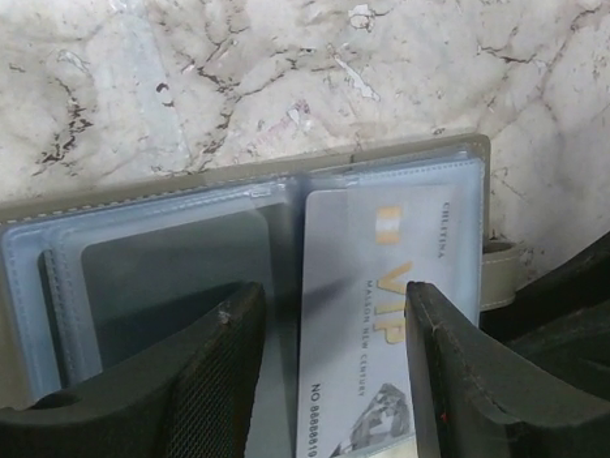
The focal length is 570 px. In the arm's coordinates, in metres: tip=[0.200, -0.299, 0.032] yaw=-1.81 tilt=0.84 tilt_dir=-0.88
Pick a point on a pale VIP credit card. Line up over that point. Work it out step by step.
Pale VIP credit card: pixel (382, 242)
Where the gripper would land: (312, 281)
Error right in the image ≈ 0.024 m
Error up in the image ≈ 0.009 m
Image right, in the arm's axes = (cos(yaw), sin(yaw)) = (cos(-1.81), sin(-1.81)) = (-0.237, -0.972)
Image up, in the arm's axes = (-sin(yaw), cos(yaw)) = (0.972, -0.237)
Move = error right × image right + error up × image up = 0.024 × (-0.237, -0.972) + 0.009 × (0.972, -0.237) = (0.003, -0.025) m
Target = tip + move = (0.200, -0.299) + (0.003, -0.025) = (0.203, -0.324) m
Distance to move = √(0.003² + (-0.025)²) = 0.025 m
Lined up before the move (within 0.02 m)? 0.025 ≥ 0.02, so no
